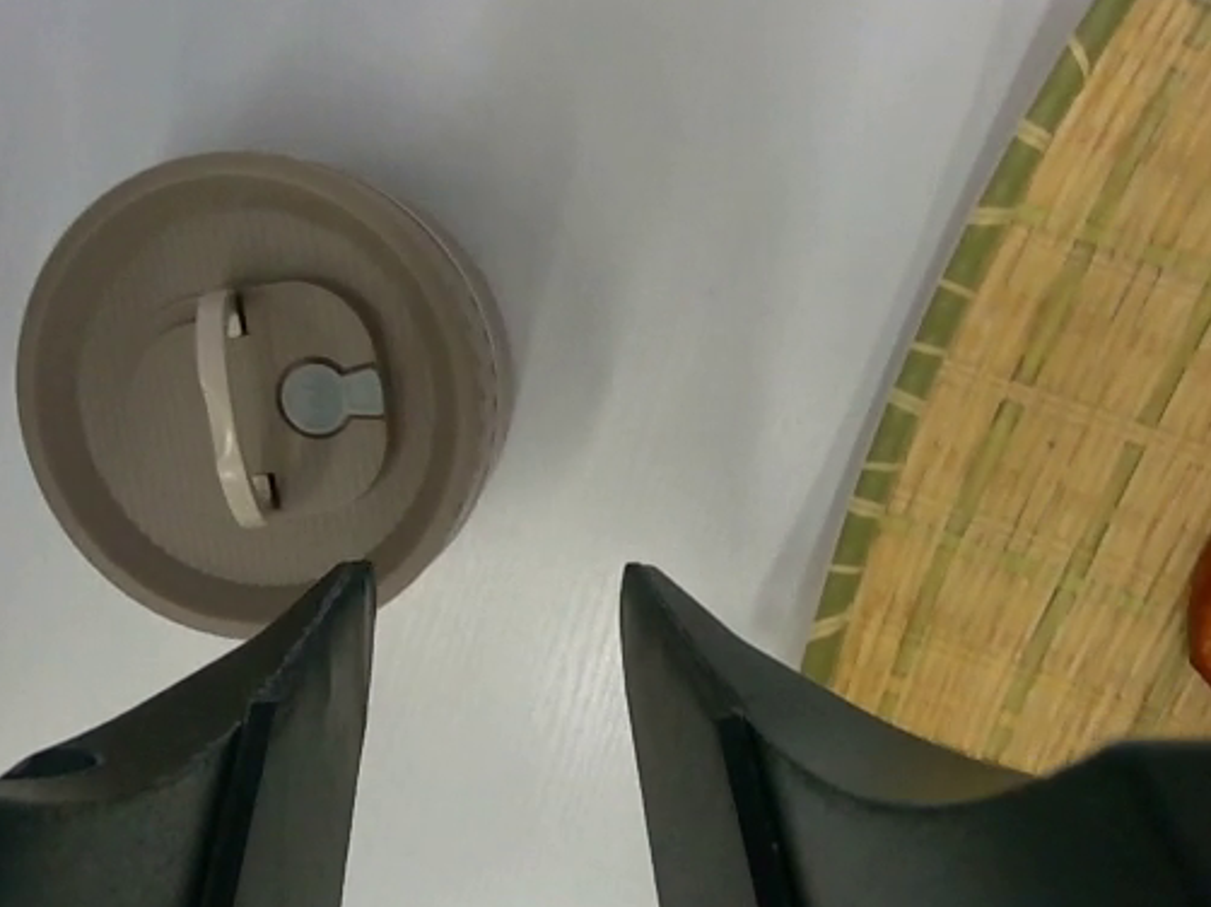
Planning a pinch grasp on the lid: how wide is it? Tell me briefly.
116 millimetres wide.
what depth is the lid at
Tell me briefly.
The depth is 216 millimetres.
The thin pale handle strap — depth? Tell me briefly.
Estimated at 209 millimetres.
